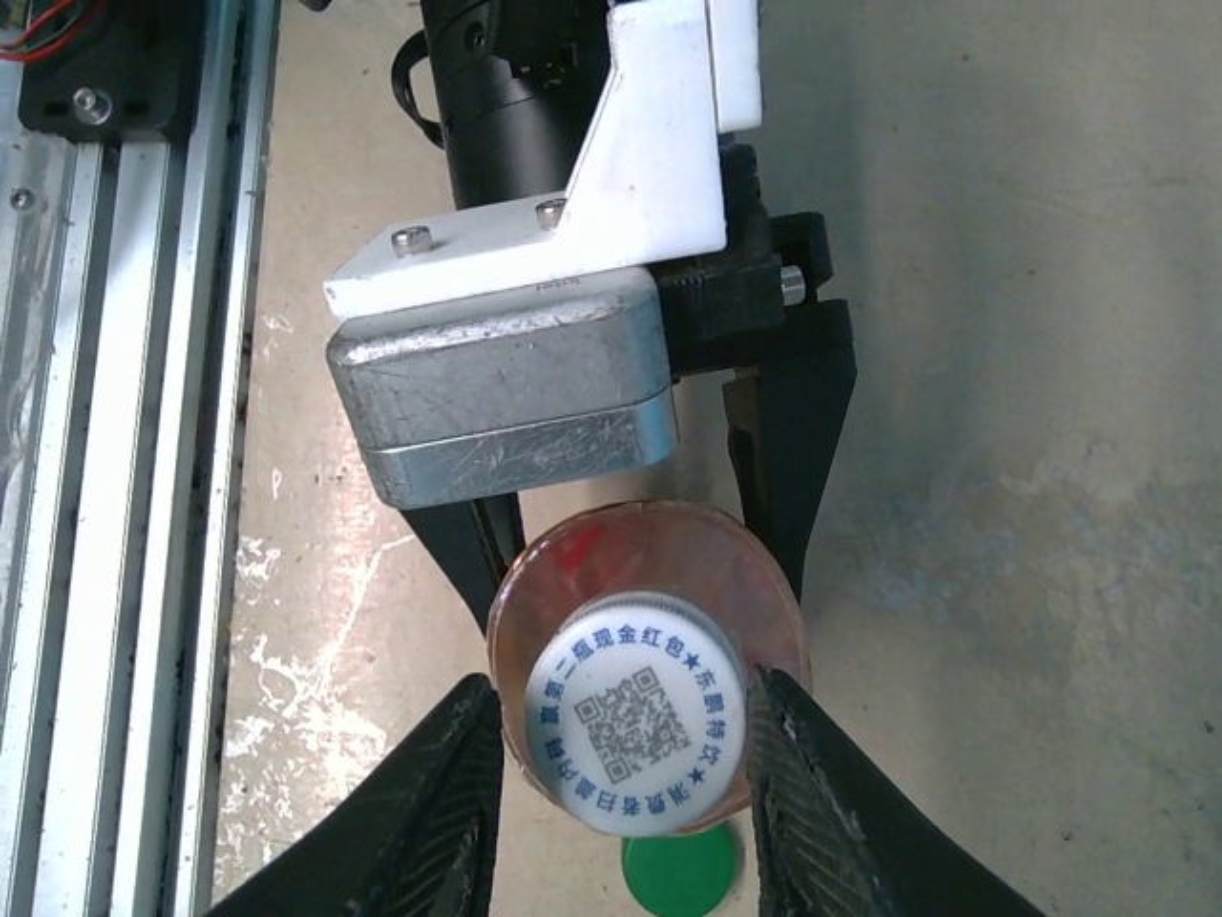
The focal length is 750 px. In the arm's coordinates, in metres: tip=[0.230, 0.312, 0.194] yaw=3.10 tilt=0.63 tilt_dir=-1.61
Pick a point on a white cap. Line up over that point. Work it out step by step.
White cap: at (629, 721)
Spot straight below the gripper: (623, 708)
Gap right in the picture ≈ 0.000 m
Gap up in the picture ≈ -0.002 m
Picture right, in the arm's axes = (cos(yaw), sin(yaw)) = (cos(3.10), sin(3.10)) = (-0.999, 0.042)
Picture up, in the arm's axes = (-sin(yaw), cos(yaw)) = (-0.042, -0.999)
Move = gap right × picture right + gap up × picture up = 0.000 × (-0.999, 0.042) + (-0.002) × (-0.042, -0.999) = (0.000, 0.002) m
Goal = tip + move = (0.230, 0.312) + (0.000, 0.002) = (0.230, 0.314) m
Length of the move = √(0.000² + 0.002²) = 0.002 m
Lined up already (within 0.02 m)? 0.002 < 0.02, so yes
